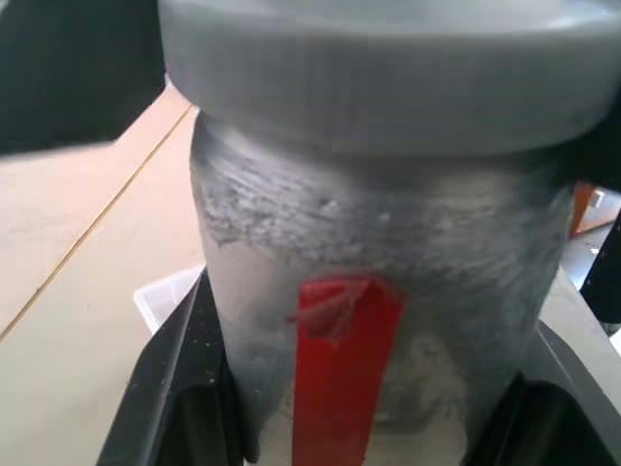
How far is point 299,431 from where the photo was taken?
6.1 cm

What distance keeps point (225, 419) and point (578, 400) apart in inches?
1.88

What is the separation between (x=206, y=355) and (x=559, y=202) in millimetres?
51

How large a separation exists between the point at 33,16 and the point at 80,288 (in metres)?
0.29

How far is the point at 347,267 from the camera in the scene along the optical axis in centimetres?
5.5

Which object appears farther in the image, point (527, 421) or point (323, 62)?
point (527, 421)

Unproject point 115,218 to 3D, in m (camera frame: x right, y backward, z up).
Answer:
(-0.169, -0.378, 0.012)

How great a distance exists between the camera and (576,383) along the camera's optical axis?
6.1 centimetres

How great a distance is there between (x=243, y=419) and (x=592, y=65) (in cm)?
6.3

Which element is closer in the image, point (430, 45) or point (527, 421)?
point (430, 45)

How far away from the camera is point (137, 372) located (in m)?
0.06

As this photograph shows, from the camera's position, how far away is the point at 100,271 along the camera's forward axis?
1.050 ft

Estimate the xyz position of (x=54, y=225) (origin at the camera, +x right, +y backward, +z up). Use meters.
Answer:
(-0.218, -0.369, 0.006)

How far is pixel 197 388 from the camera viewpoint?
5.8 centimetres

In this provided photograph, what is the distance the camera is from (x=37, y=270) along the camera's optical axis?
321mm

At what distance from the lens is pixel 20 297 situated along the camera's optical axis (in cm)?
29.8

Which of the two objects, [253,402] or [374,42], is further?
[253,402]

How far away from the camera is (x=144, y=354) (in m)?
0.06

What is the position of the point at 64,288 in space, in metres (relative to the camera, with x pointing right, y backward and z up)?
(-0.173, -0.305, -0.039)

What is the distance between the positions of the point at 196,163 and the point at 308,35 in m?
0.03

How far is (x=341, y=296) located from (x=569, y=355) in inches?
1.44
